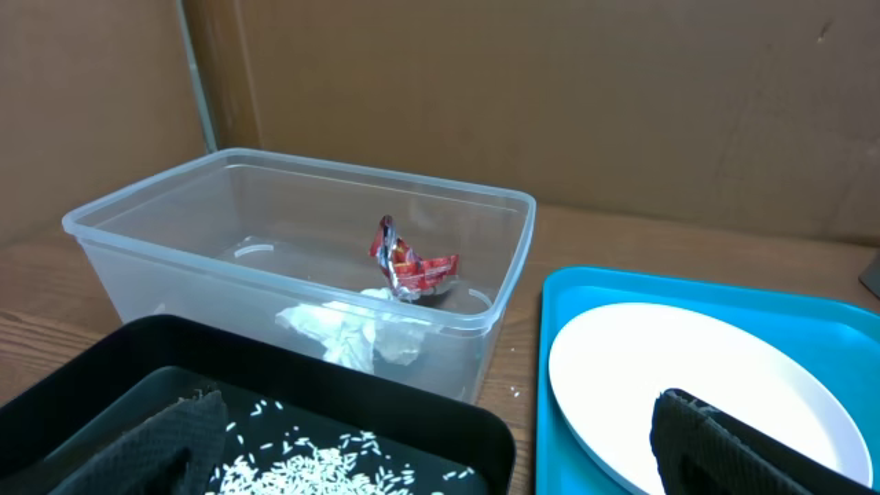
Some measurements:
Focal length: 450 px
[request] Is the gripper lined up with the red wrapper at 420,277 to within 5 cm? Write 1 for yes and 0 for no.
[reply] 0
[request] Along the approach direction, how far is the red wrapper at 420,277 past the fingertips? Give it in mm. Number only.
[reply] 228
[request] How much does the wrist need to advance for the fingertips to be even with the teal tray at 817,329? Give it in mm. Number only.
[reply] 251
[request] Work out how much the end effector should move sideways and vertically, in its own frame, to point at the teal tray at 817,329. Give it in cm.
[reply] 33.4 to the right, 16.5 down
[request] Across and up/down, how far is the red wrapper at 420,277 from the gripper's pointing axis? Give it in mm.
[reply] 16 to the left, 99 down
